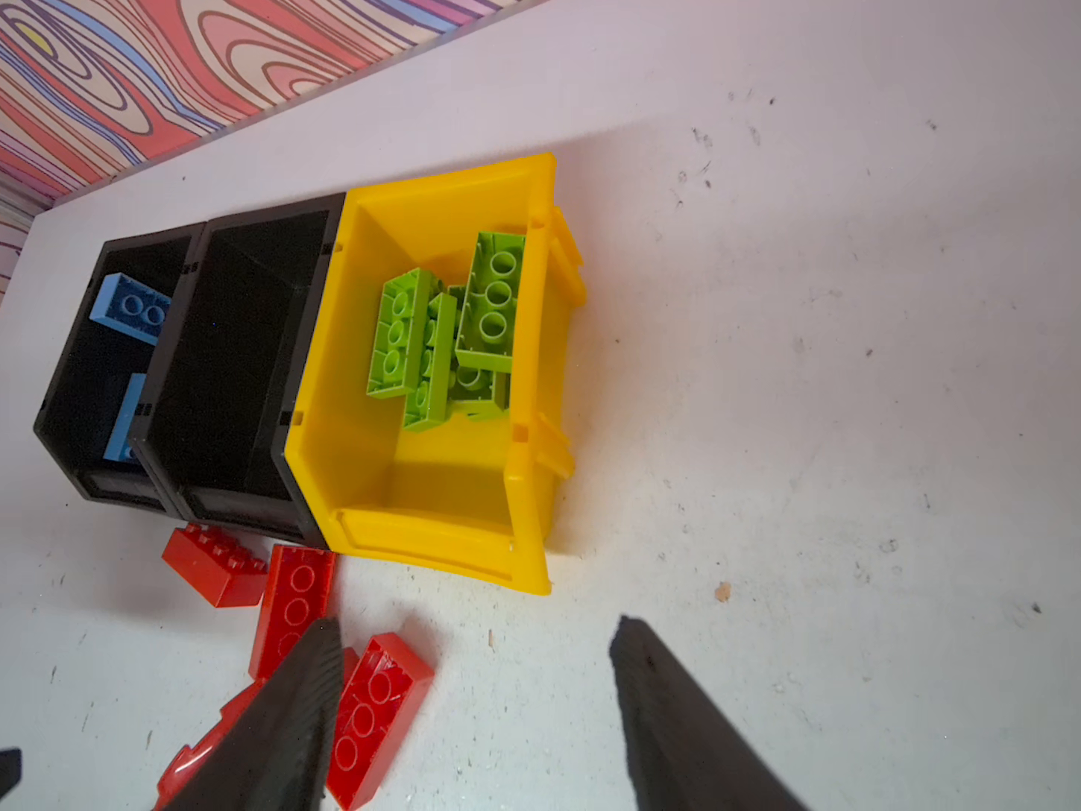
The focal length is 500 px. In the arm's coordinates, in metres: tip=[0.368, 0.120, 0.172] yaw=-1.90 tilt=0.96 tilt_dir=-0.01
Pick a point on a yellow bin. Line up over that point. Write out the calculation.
Yellow bin: at (441, 535)
Spot straight below the gripper: (625, 628)
Gap right in the picture ≈ -0.073 m
Gap up in the picture ≈ 0.036 m
Picture right, in the arm's axes = (cos(yaw), sin(yaw)) = (cos(-1.90), sin(-1.90)) = (-0.323, -0.946)
Picture up, in the arm's axes = (-sin(yaw), cos(yaw)) = (0.946, -0.323)
Move = gap right · picture right + gap up · picture up = -0.073 · (-0.323, -0.946) + 0.036 · (0.946, -0.323) = (0.058, 0.057) m
New position = tip + move = (0.368, 0.120) + (0.058, 0.057) = (0.426, 0.177) m
Length of the move = √(0.058² + 0.057²) = 0.081 m
Lined up before the move (within 0.02 m)? 0.081 ≥ 0.02, so no
